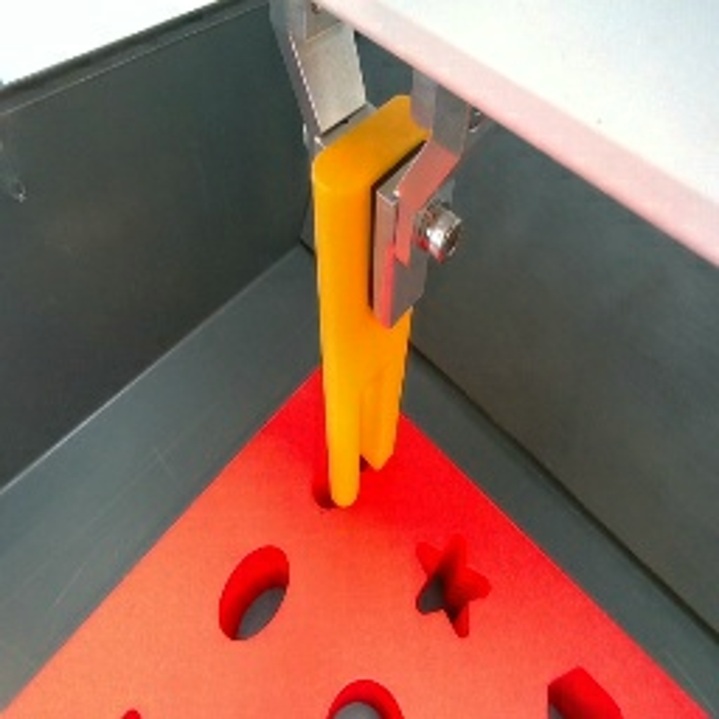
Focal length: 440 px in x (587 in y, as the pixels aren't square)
Seen from the camera, the point at (206, 518) lies at a depth of 8.8in.
Seen from the camera, the point at (63, 554) lies at a depth of 10.2in.
Seen from the camera, the point at (683, 273) lies at a depth of 10.1in.
Seen from the camera, the point at (127, 366) lies at a depth of 12.3in.
Seen from the camera, the point at (602, 358) lies at a depth of 11.0in.
Seen from the camera, the point at (633, 622) lies at a depth of 10.2in.
The camera's distance to the point at (456, 344) comes out to 12.9in.
